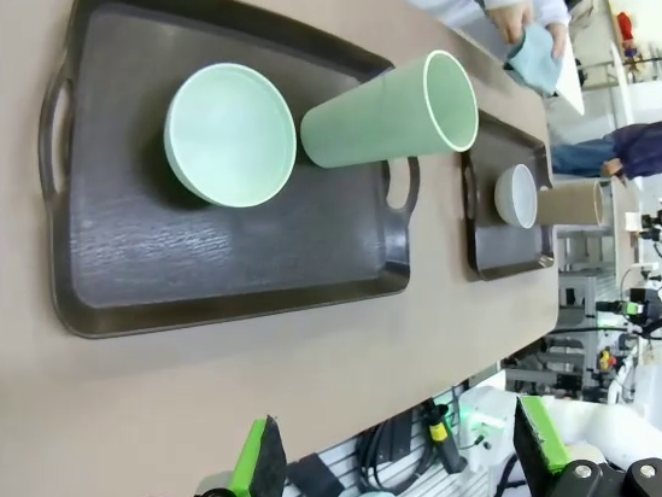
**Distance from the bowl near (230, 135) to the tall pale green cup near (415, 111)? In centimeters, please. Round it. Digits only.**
17

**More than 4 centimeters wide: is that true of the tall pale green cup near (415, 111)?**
Yes.

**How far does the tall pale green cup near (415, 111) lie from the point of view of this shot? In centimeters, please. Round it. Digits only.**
36

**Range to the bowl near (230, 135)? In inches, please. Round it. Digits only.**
15

